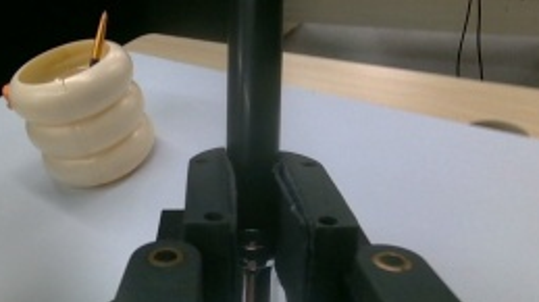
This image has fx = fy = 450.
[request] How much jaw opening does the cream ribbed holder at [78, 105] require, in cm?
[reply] About 9.6cm
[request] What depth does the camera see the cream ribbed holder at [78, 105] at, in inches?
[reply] About 13.2in
